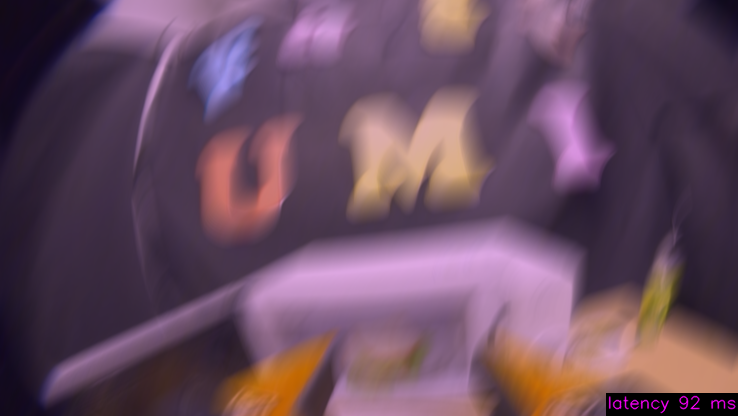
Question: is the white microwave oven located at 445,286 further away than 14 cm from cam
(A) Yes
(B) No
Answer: A

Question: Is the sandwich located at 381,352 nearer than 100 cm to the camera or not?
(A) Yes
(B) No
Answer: A

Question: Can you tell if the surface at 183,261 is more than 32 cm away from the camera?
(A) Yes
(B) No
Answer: A

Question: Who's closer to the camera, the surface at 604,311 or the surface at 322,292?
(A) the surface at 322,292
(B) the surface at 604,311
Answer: A

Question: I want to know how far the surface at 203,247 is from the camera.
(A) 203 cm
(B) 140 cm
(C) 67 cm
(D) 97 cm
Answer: C

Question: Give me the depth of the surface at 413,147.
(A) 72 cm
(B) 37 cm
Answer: A

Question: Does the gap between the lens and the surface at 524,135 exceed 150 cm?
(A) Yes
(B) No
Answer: B

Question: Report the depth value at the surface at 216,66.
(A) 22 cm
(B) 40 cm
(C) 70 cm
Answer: C

